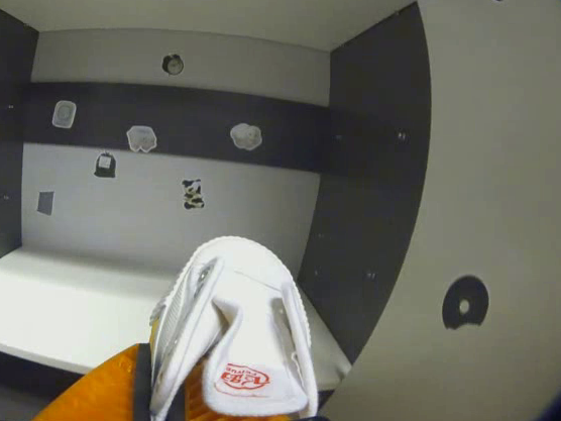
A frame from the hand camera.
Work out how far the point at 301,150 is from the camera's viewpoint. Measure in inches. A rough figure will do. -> 20
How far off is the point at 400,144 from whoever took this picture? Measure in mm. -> 313
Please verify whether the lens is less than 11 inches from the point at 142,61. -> no
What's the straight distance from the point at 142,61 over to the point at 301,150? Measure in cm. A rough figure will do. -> 30
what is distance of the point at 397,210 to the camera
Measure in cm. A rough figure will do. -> 31
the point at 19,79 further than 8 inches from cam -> yes
